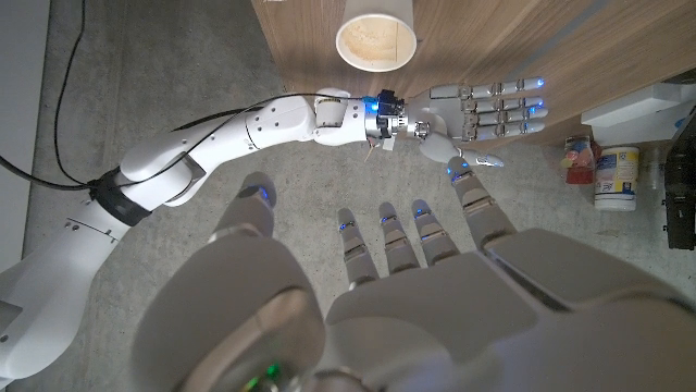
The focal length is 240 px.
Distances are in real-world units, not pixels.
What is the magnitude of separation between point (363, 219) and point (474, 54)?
0.57 m

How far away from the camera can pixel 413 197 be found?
0.90m

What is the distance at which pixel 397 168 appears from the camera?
2.959 feet

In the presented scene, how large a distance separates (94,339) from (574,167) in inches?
69.21

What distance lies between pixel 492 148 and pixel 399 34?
2.637 ft

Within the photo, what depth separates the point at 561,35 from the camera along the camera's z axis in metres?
0.36

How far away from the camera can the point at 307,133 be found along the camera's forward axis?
0.44 m

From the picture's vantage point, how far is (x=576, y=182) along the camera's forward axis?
0.90 meters

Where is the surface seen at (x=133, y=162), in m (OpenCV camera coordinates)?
(-0.376, -0.072, 0.420)

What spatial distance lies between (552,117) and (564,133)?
0.26 metres

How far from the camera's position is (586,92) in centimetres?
49.9

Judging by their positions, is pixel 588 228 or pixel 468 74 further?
pixel 588 228

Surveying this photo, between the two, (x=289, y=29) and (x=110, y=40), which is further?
(x=110, y=40)

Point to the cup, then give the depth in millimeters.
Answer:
(374,40), 304 millimeters

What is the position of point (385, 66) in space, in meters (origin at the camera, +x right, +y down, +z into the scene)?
(0.047, -0.166, 0.308)

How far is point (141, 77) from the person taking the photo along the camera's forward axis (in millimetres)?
850

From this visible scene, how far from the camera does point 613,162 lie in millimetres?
876
